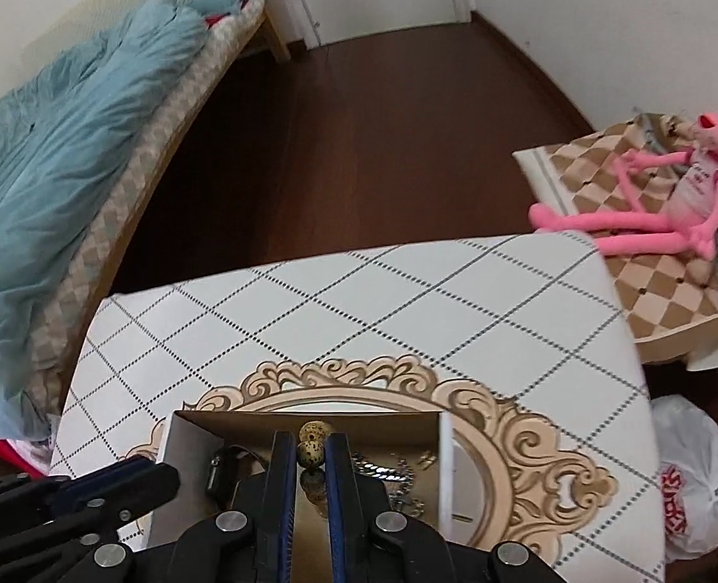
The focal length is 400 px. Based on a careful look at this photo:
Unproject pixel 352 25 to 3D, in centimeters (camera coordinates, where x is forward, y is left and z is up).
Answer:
(185.9, -1.8, 150.0)

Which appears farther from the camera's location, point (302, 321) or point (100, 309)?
point (100, 309)

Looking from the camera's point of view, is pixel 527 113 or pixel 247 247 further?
pixel 527 113

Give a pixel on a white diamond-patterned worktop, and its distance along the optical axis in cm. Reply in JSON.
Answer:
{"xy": [441, 305], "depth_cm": 31.6}

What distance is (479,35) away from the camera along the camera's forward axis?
1681 millimetres

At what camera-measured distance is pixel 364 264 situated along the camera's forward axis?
35.8 centimetres

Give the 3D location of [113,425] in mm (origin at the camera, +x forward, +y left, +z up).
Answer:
(318, 240, -127)

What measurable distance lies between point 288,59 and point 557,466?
2277 millimetres

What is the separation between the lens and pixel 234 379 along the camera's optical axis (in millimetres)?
318

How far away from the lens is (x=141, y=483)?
0.133m

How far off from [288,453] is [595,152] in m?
0.805

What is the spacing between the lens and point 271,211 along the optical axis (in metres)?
1.158

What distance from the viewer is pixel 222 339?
346 millimetres

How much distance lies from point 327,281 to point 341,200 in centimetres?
80.1

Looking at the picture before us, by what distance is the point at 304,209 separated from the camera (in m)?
1.127

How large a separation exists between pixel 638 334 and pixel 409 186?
2.463ft

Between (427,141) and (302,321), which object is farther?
(427,141)

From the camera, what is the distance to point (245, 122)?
157.3cm
